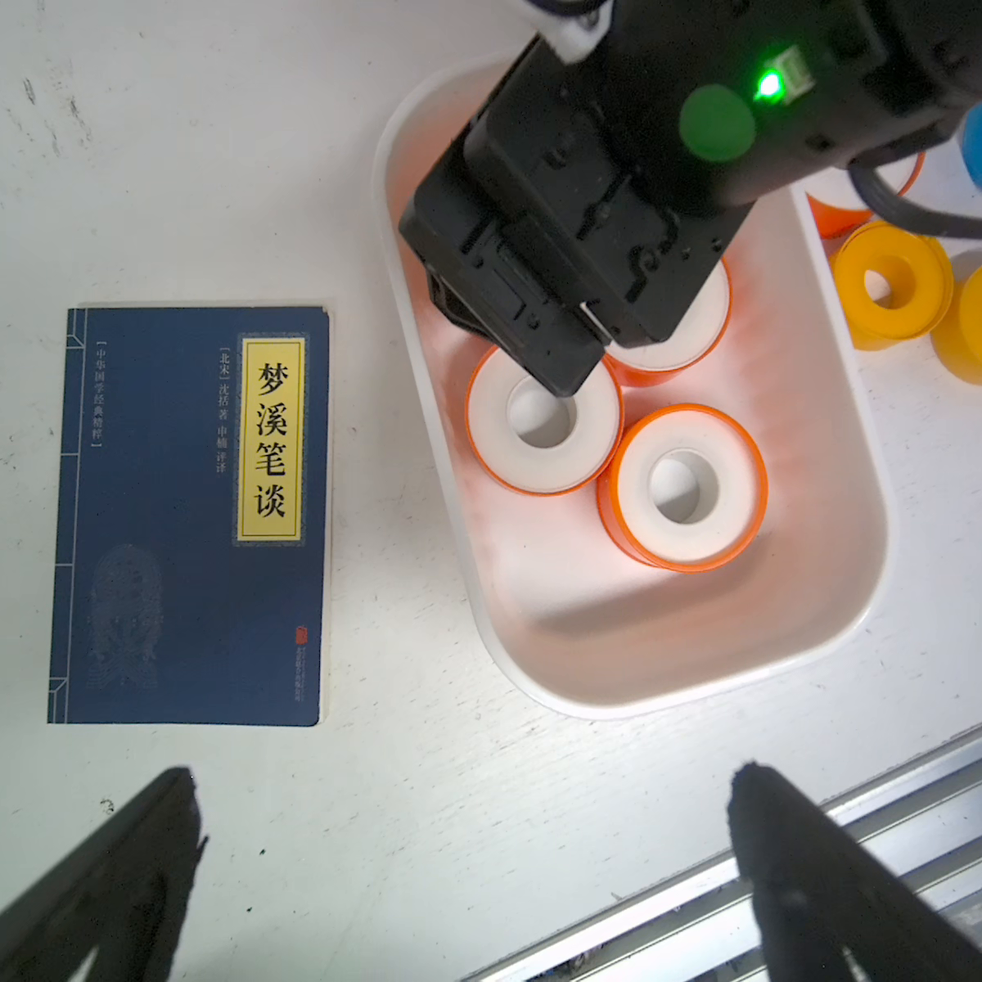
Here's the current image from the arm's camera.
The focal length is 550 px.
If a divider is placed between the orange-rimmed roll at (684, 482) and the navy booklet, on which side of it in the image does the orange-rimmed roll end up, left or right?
right
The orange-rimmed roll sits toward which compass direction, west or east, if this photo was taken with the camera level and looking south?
west
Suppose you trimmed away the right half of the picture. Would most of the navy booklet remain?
yes
